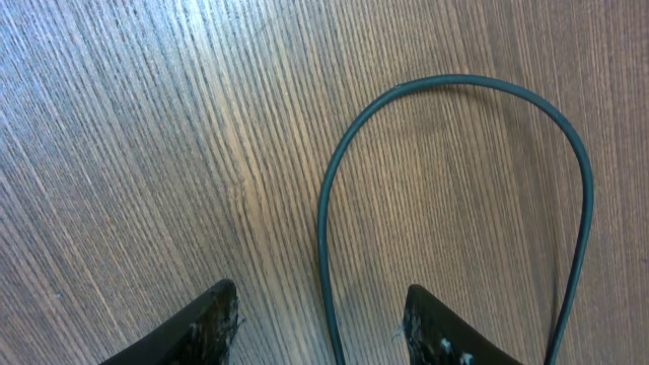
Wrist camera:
Input: Where along the depth axis is the surface at <228, 249>, counting from the camera (m)? A rough figure will do. Tell me briefly.
Output: The depth of the surface at <228, 249> is 0.14 m.
Input: If I'm looking through this camera, how far away is the surface at <474, 138> (m)? A rough figure will do. Tell me briefly.
Output: The depth at the surface at <474, 138> is 0.16 m.
Input: Please report the distance between the lens and the surface at <509, 131>. Use m. A rough figure will do. Use a full sentence.
Output: The range from the camera to the surface at <509, 131> is 0.16 m.
